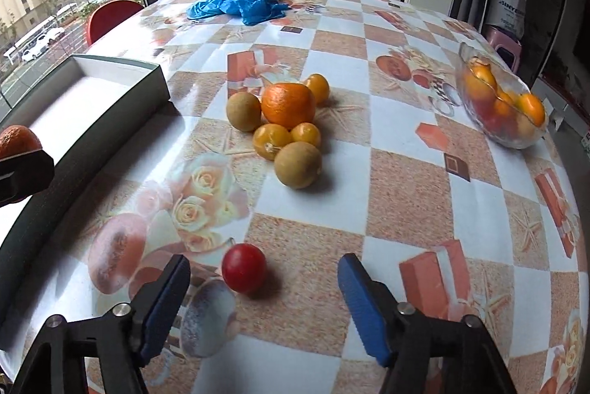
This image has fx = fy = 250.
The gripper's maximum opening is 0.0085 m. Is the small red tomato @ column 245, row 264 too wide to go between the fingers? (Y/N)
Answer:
Y.
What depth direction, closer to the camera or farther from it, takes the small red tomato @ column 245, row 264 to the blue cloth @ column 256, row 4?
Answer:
farther
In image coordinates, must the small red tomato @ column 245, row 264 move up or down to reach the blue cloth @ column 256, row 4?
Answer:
up
